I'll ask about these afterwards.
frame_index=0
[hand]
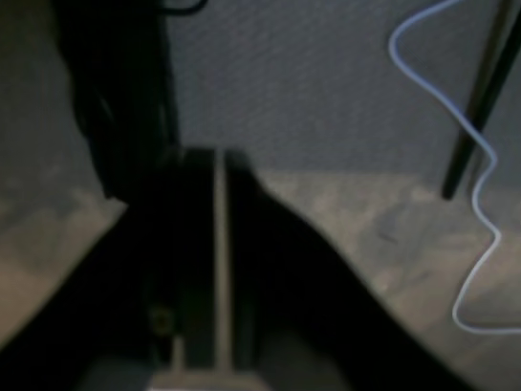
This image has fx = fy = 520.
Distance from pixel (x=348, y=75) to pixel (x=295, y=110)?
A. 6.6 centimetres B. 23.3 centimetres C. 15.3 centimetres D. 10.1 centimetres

A

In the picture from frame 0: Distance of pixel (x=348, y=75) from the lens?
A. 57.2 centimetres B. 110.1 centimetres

A

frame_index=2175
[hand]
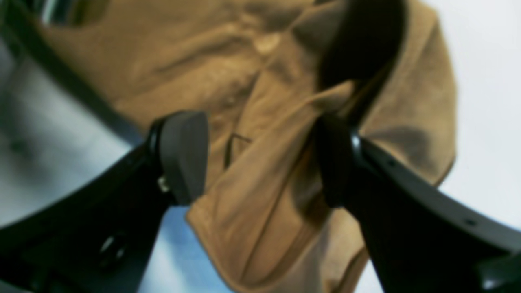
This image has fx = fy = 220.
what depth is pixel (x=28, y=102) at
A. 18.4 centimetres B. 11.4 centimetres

B

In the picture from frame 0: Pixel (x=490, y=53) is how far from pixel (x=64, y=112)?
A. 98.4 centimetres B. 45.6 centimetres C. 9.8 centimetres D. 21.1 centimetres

B

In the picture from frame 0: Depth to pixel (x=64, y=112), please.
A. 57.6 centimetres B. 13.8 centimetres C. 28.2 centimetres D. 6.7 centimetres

A

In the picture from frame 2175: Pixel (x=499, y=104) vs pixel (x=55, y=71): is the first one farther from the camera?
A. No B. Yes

B

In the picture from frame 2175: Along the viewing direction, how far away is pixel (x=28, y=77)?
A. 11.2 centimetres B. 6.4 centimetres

A

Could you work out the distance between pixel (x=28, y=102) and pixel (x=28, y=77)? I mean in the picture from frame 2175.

1.3 centimetres.

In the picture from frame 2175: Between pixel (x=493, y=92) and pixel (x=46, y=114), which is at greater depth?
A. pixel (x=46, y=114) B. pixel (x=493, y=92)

B

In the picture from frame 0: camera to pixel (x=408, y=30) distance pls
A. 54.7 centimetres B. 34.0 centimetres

A

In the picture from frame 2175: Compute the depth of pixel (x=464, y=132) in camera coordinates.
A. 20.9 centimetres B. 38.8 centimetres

A

